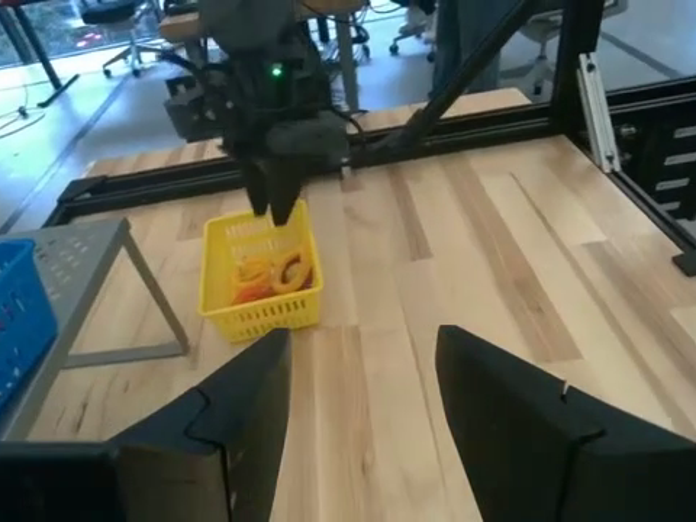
(1) how far away is point x=479, y=193 from the camera in this shot
A rough figure will do. Tell me briefly.
Solution: It's 0.59 m away.
(2) Does point x=419, y=203 fall at a range of less than 0.5 m from the camera? Reply YES or NO.
Solution: NO
(3) closer one? point x=424, y=448 / point x=621, y=229
Tell me briefly.
Solution: Point x=424, y=448 is nearer.
